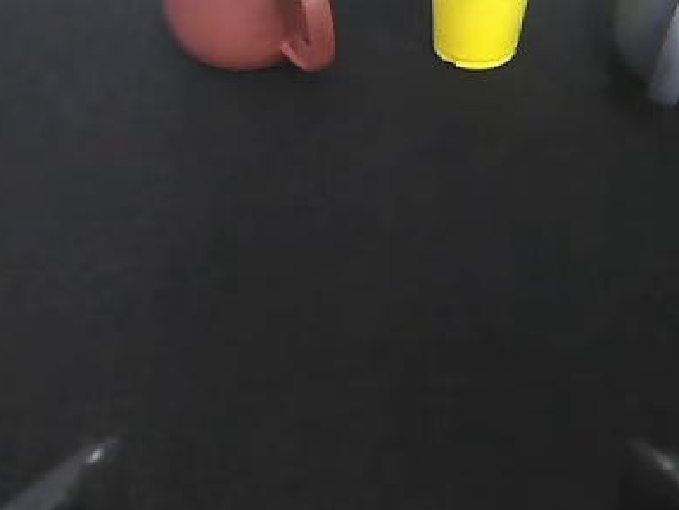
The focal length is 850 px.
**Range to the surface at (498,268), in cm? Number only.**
37.6

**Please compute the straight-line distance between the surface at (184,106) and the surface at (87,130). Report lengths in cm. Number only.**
5.3

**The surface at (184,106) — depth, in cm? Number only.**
46.8

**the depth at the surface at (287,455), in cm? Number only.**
31.5

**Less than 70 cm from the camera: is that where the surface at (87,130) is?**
yes

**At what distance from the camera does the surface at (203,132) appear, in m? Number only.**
0.452

